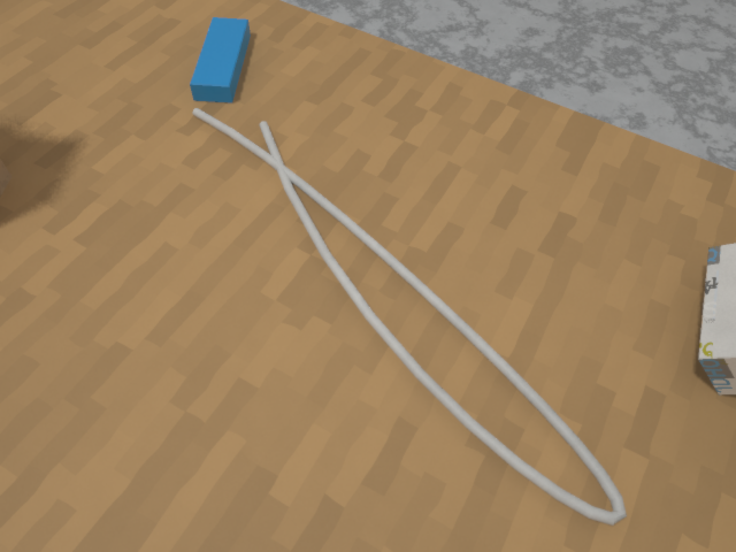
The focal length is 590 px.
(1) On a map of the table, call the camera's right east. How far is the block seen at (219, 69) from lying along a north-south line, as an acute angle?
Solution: 0 deg
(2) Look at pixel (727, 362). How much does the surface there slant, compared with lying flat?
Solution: 89 deg
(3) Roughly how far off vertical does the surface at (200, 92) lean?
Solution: 0 deg
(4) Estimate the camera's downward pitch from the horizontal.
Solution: 55 deg
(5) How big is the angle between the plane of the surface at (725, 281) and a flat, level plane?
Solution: 43 deg
